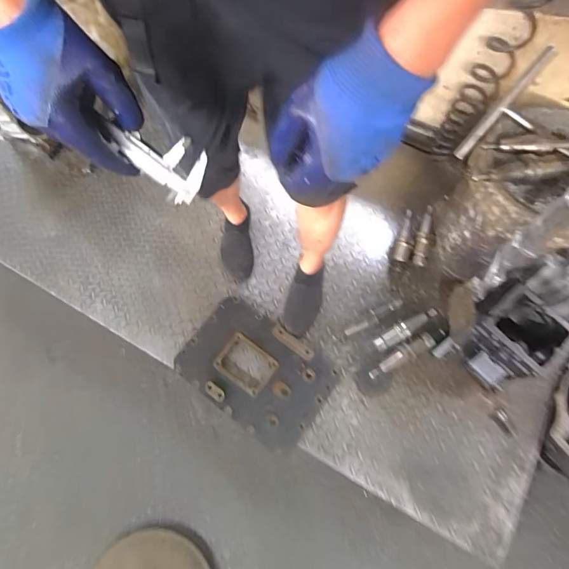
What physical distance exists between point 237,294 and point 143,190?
441 mm

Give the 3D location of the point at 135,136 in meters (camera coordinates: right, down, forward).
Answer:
(-0.146, -0.145, 0.362)

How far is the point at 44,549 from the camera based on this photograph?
113.8 cm

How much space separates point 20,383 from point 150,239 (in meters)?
0.741

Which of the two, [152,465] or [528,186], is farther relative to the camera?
[152,465]

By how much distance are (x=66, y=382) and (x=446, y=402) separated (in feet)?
4.052

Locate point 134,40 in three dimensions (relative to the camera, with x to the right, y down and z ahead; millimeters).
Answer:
(-191, -312, 474)

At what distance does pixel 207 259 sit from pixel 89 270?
340 mm

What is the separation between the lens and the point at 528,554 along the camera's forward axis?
3.711ft

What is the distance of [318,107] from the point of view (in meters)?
0.276

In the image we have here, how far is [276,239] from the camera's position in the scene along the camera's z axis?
1.112m

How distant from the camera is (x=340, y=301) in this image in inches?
41.33

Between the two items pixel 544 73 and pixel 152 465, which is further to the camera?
pixel 152 465

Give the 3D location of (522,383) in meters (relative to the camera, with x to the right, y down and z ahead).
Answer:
(0.629, 0.261, 0.977)

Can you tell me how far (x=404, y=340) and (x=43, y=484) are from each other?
1230 mm

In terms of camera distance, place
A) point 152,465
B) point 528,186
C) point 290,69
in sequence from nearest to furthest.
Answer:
point 290,69
point 528,186
point 152,465

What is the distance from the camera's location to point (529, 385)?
968mm

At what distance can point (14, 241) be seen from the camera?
1.085 meters

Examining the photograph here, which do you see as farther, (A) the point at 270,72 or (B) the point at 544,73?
(B) the point at 544,73

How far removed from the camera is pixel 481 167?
0.793 metres

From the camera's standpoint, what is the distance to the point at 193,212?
1.131m

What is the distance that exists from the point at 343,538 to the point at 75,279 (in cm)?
111.1

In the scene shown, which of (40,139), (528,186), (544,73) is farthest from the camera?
(40,139)
